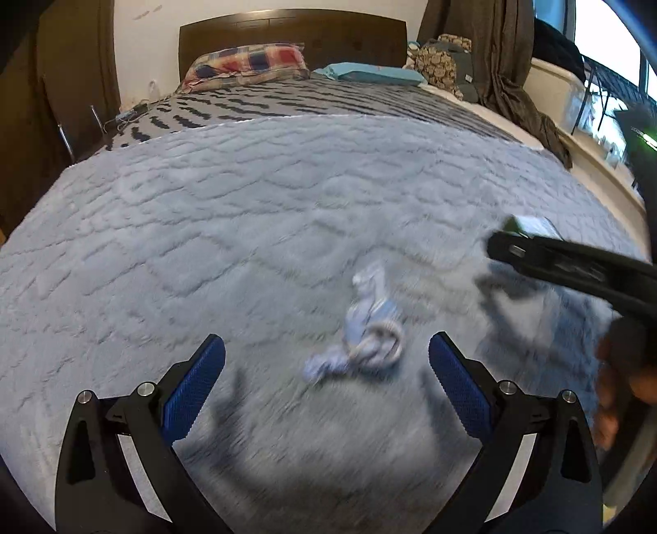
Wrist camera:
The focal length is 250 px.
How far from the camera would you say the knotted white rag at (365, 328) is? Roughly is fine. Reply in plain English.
The knotted white rag at (365, 328) is at a depth of 0.12 meters.
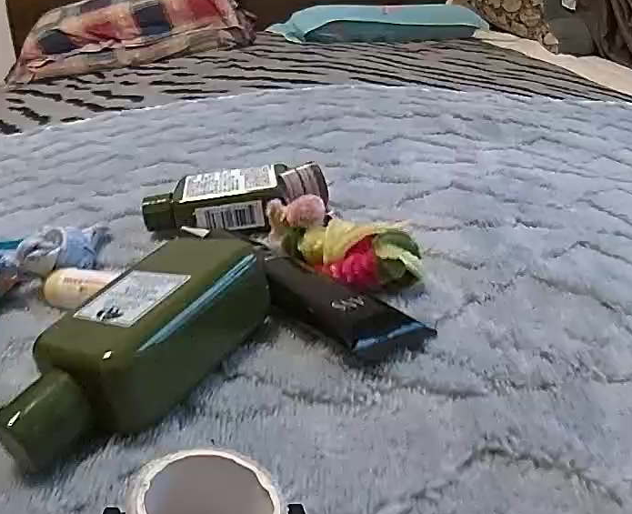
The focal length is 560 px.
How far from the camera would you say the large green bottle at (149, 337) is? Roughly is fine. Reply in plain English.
The large green bottle at (149, 337) is at a depth of 0.16 meters.
